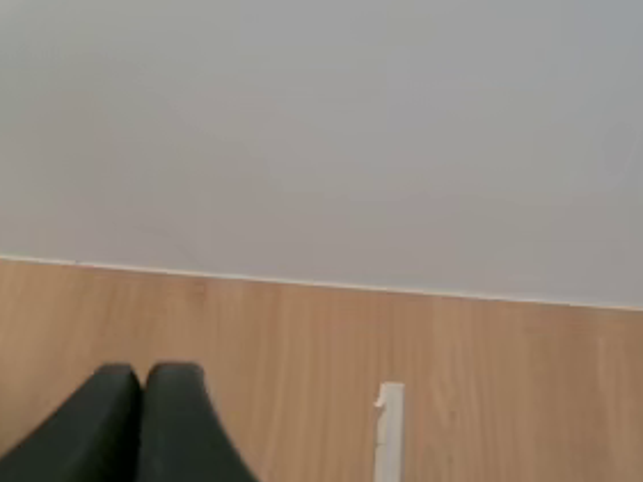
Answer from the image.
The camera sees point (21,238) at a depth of fifty-one centimetres.
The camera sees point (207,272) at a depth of fifty-one centimetres.
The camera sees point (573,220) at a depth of forty-five centimetres.
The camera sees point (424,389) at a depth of forty-seven centimetres.
